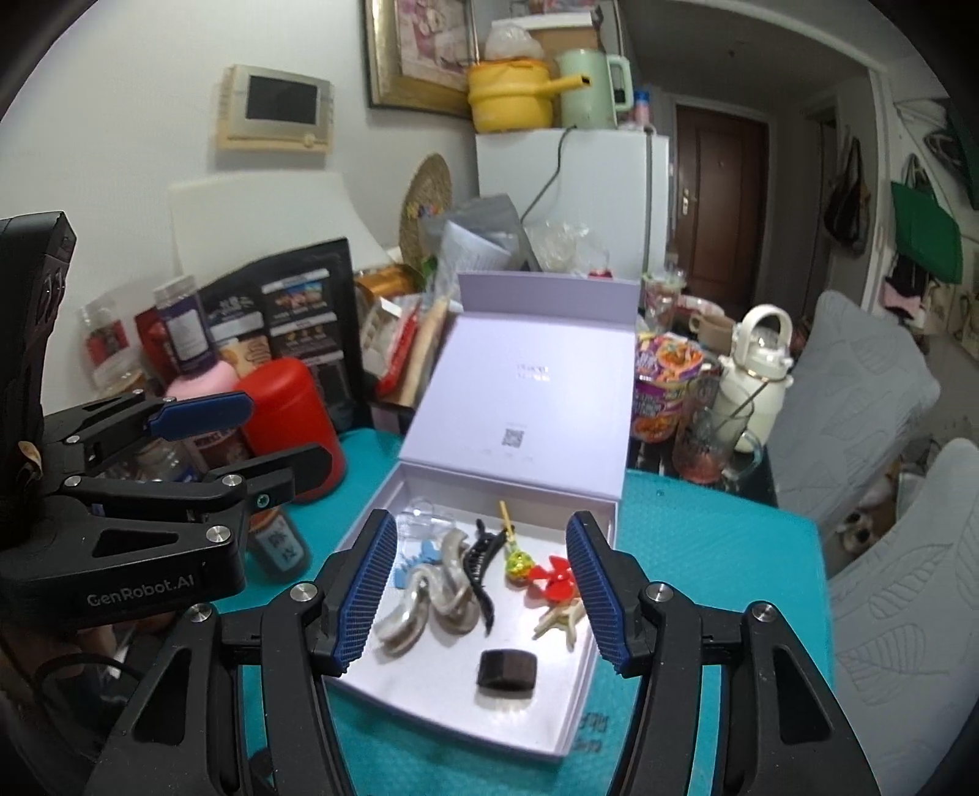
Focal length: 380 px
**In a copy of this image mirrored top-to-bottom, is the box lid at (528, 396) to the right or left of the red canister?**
right

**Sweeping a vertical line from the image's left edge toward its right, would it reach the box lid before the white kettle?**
yes

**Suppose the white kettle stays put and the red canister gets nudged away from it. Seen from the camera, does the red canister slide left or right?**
left

